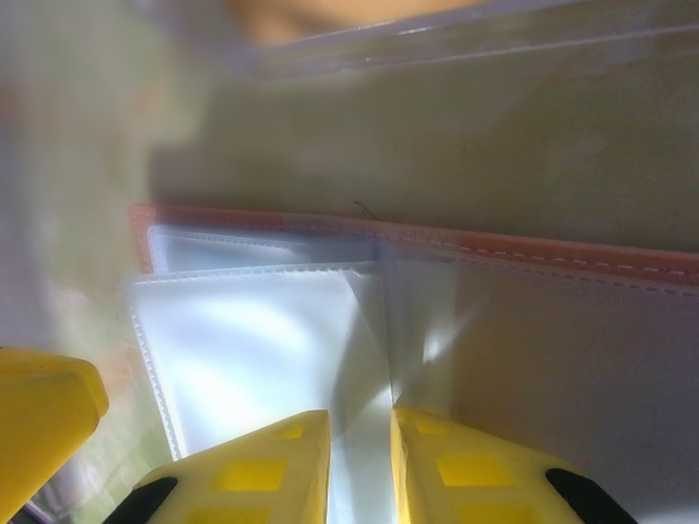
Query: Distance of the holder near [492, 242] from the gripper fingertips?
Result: 4.9cm
